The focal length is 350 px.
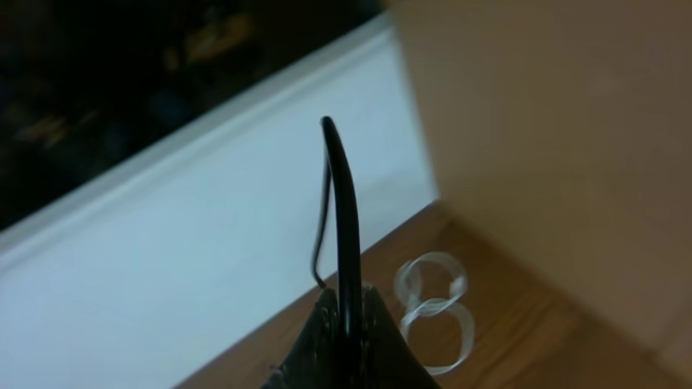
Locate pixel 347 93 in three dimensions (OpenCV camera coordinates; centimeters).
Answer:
(0.7, -15.1, 53.3)

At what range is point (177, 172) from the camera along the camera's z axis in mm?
466

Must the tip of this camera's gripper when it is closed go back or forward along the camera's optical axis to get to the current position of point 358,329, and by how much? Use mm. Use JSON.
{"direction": "back", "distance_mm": 25}

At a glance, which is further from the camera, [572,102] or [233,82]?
[233,82]

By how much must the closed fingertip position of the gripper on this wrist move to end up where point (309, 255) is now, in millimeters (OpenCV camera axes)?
(-61, 81, 557)

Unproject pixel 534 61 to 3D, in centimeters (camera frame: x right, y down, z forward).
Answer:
(19.2, -13.2, 34.8)

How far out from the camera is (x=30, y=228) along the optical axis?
43.0 centimetres

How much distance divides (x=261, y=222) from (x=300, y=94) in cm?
21.0

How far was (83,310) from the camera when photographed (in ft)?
1.598

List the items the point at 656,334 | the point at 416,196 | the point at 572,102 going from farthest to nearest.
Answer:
1. the point at 416,196
2. the point at 656,334
3. the point at 572,102

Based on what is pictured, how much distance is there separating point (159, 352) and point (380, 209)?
0.460 meters

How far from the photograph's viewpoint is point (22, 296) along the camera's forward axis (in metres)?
0.441

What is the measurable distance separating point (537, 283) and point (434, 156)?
0.895 ft

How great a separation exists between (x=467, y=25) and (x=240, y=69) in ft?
1.012

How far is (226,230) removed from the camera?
21.32 inches

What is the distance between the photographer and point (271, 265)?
0.618 meters

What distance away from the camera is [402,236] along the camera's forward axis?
719 millimetres

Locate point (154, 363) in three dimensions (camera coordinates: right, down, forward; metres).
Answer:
(-0.321, 0.290, 0.591)

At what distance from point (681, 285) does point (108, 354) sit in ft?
2.456

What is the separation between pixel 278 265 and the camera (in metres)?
0.625

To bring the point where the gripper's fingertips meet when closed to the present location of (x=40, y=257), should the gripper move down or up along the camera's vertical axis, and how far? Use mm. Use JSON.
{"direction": "down", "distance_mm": 46}

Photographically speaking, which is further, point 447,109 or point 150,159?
point 447,109

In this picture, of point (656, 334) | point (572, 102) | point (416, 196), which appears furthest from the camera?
point (416, 196)

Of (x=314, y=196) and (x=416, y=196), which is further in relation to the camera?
(x=416, y=196)

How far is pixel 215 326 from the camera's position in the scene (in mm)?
621

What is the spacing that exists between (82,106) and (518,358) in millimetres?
726

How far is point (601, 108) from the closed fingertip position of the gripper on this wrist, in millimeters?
345
